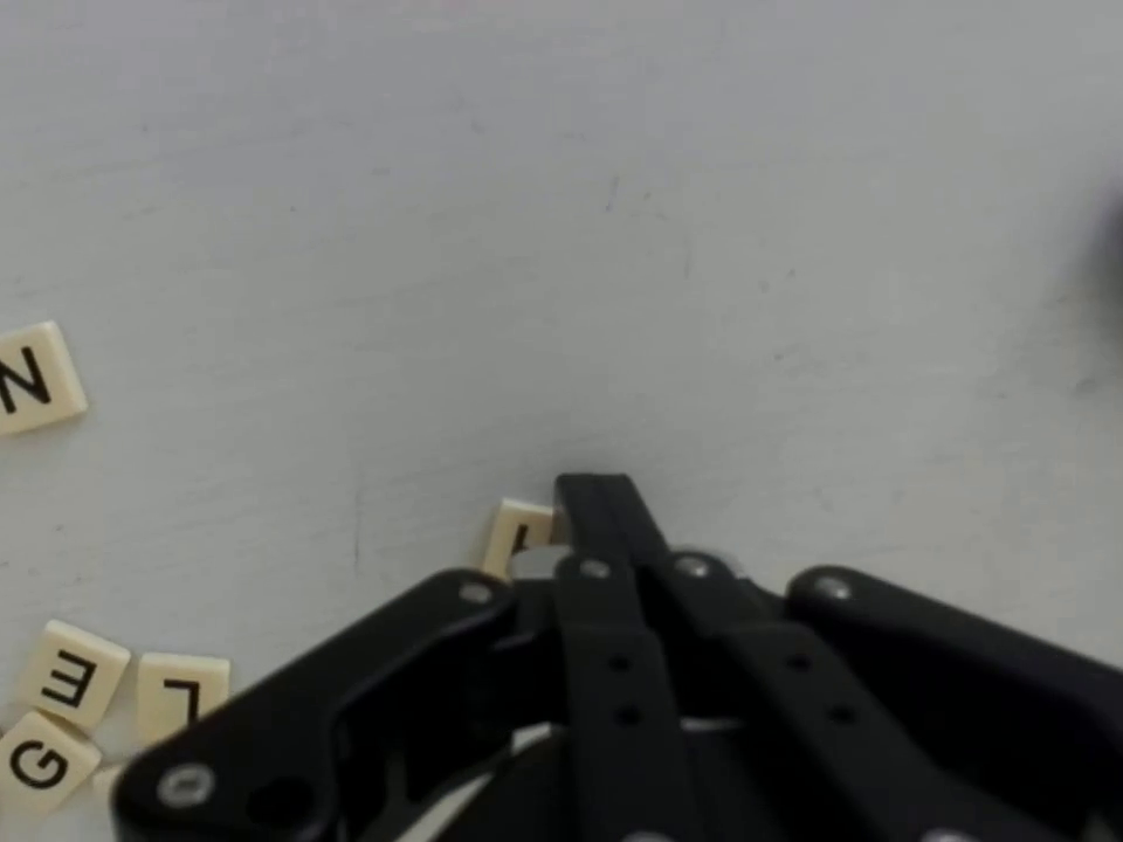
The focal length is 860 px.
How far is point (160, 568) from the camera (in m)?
0.180
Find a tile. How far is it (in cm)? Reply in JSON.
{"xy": [15, 364], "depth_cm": 16.9}
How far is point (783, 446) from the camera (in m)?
0.178
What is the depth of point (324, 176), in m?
0.164
